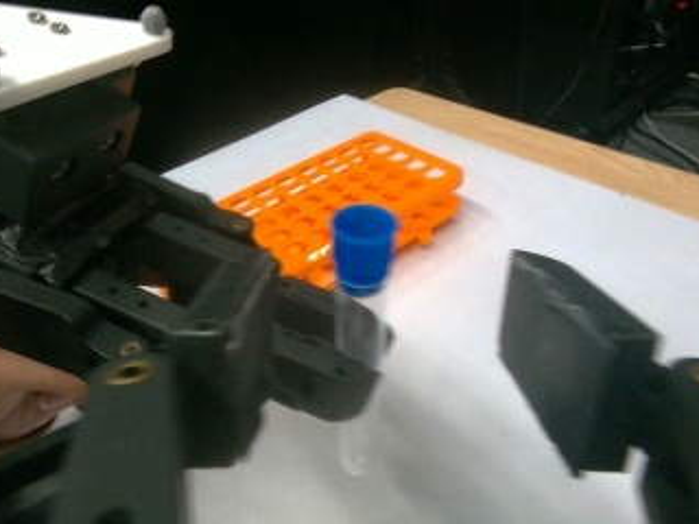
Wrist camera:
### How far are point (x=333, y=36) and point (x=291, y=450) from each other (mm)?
1301 millimeters

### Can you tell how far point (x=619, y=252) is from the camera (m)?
0.352 meters

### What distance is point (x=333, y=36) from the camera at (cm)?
133.4 centimeters

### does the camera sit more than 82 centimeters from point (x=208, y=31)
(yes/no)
yes

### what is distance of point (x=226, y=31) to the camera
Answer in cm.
108.8 centimeters

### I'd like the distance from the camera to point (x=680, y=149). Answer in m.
1.559 meters

